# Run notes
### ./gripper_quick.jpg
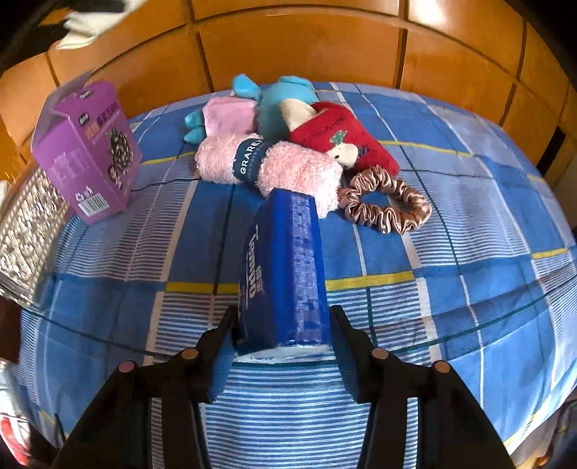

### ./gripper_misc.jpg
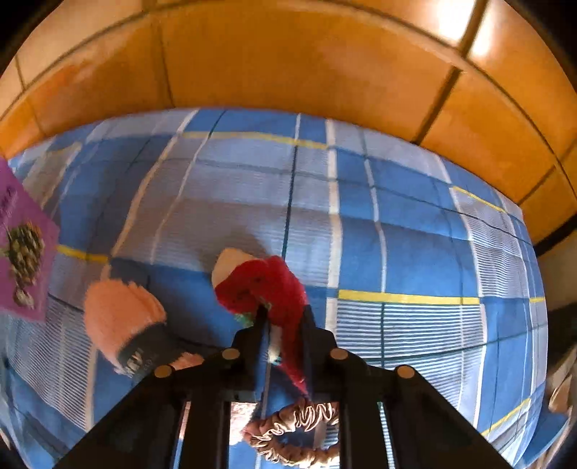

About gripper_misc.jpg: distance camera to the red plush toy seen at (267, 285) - 111mm
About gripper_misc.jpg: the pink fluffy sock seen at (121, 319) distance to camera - 95mm
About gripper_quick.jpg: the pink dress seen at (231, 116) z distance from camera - 184mm
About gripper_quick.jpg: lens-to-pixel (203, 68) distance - 301mm
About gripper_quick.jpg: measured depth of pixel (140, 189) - 197mm
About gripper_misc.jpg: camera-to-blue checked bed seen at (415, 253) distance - 174mm
